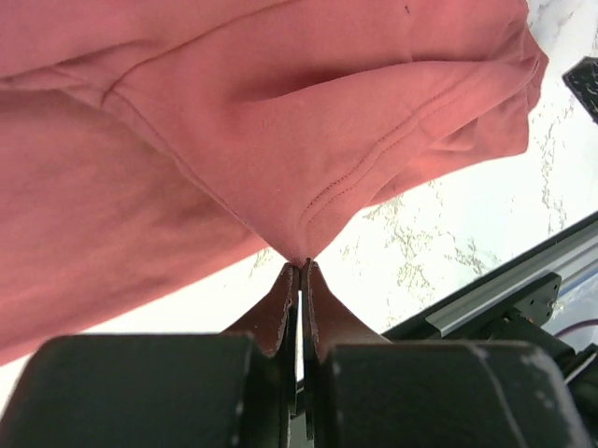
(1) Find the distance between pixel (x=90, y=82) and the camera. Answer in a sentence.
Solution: It's roughly 12.6 cm from the lens.
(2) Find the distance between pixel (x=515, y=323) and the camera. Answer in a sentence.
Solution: It's roughly 35.4 cm from the lens.
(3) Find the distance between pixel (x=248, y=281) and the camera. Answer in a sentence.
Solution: It's roughly 21.1 cm from the lens.
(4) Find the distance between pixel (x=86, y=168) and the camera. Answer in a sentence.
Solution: It's roughly 14.9 cm from the lens.
